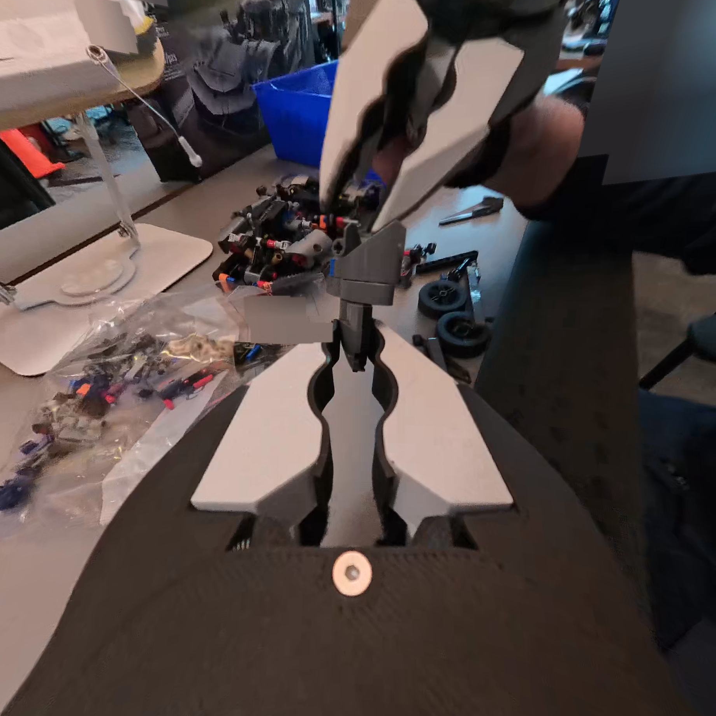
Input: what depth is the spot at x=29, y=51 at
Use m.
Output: About 0.22 m.
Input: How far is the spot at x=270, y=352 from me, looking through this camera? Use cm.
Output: Roughly 27 cm from the viewpoint.
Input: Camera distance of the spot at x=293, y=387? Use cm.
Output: 9 cm from the camera.
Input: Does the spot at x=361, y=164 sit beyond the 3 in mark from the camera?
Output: Yes.
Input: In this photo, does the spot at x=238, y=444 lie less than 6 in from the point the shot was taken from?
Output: Yes.
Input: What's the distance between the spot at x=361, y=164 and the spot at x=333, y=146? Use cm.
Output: It's about 4 cm.
